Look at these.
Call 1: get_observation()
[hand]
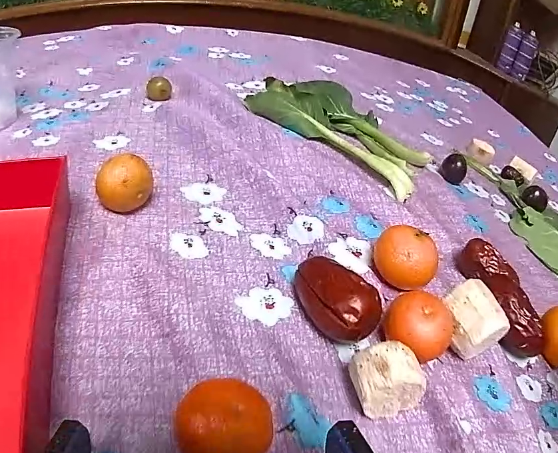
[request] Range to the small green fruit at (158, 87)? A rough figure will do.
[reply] About 35 cm
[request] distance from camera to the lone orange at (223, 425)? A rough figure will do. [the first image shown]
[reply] About 12 cm
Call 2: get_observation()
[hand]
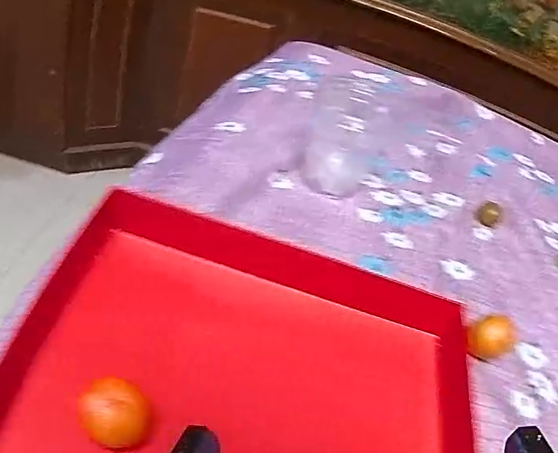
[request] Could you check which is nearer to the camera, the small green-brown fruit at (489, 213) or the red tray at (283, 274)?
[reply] The red tray
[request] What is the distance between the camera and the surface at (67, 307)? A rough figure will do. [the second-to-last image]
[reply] About 17 cm
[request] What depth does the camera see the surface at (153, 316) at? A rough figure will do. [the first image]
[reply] About 17 cm
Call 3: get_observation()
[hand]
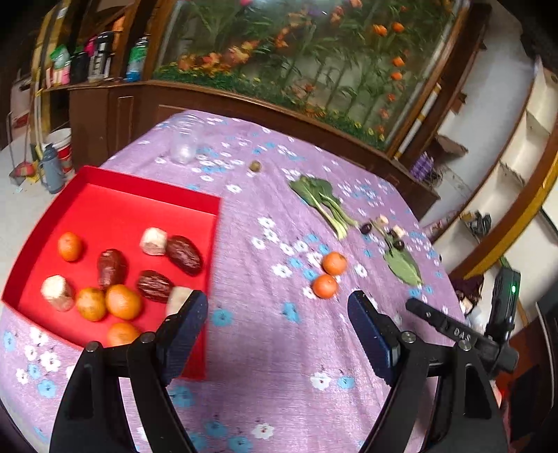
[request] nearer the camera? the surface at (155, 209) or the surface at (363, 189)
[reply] The surface at (155, 209)
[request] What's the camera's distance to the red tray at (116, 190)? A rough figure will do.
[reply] About 25 cm
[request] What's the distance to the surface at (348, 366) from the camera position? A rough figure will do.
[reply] About 22 cm
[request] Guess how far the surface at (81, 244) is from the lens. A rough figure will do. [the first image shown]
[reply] About 20 cm
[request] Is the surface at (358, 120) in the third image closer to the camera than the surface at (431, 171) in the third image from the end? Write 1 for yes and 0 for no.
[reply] 0
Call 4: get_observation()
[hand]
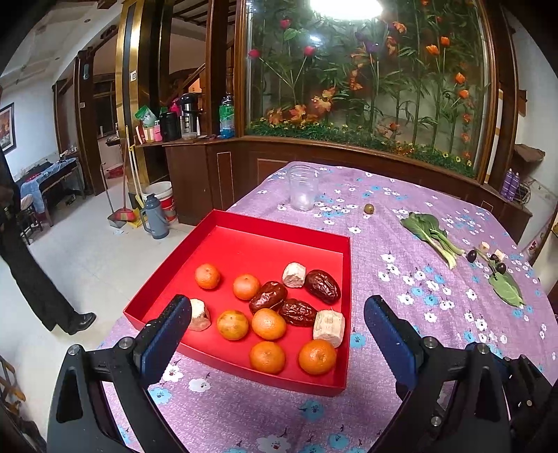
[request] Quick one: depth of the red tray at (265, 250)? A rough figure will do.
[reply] About 34 cm
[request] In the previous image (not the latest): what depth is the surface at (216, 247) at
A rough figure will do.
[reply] About 28 cm
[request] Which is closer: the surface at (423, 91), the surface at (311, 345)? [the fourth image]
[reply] The surface at (311, 345)
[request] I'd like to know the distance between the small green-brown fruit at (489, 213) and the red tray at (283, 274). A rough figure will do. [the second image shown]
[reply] About 24 cm
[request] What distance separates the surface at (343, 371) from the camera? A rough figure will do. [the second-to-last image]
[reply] About 21 cm
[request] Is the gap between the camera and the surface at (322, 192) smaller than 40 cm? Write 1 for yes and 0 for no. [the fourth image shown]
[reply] 0
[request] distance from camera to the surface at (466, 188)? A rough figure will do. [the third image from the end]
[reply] About 50 cm
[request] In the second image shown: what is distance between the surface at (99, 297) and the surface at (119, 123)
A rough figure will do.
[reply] About 141 cm
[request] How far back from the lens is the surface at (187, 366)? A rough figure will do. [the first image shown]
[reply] About 16 cm
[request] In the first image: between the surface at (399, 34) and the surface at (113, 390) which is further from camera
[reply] The surface at (399, 34)
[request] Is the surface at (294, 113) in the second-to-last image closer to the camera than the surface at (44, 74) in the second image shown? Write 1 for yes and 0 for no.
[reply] 1
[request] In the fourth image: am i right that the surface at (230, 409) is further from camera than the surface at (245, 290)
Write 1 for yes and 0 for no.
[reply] 0
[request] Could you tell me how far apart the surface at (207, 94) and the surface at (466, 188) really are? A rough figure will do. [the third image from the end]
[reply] About 113 cm
